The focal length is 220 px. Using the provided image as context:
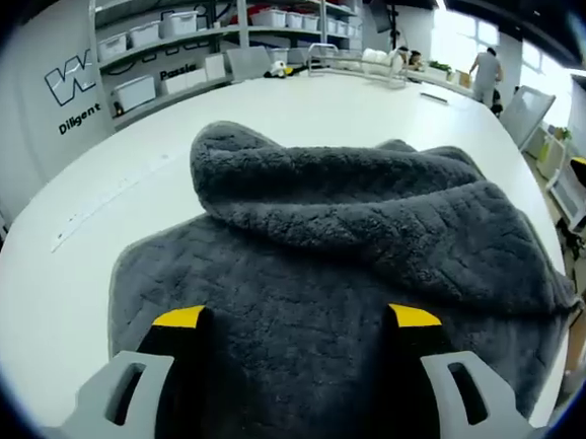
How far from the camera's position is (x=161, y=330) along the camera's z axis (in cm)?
8.0

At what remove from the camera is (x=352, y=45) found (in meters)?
3.019

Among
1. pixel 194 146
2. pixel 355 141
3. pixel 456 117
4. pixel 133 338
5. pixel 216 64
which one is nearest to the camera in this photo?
pixel 133 338

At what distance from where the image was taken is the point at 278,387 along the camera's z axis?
85 millimetres

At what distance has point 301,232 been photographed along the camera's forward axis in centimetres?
13.6

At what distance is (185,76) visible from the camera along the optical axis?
160.7 centimetres

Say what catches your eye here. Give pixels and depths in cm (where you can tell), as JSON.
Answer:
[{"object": "folded grey towel", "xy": [352, 257], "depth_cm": 13.4}, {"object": "white counter", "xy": [59, 277]}]

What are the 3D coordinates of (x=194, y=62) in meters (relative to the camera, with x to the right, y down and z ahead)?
(-1.213, -1.902, 1.893)

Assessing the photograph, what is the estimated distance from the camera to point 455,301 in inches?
4.02

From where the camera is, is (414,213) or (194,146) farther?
(194,146)

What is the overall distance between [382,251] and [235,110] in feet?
1.583

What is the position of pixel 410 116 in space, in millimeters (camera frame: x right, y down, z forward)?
(267, -235, 397)

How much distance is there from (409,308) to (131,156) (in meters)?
0.496

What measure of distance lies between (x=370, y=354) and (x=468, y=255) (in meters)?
0.090

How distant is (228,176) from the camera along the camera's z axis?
0.493ft

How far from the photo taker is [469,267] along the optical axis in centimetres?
10.3

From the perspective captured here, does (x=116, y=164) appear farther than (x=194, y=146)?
Yes

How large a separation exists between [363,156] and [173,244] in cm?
16.7
